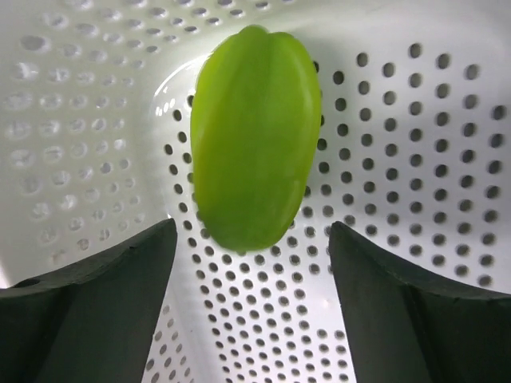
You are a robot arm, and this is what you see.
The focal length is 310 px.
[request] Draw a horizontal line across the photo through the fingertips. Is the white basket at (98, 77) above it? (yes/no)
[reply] yes
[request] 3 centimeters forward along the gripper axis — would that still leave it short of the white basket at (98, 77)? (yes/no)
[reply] yes
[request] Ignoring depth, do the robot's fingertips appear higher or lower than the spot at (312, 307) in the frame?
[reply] higher
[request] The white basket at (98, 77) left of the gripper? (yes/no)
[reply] yes
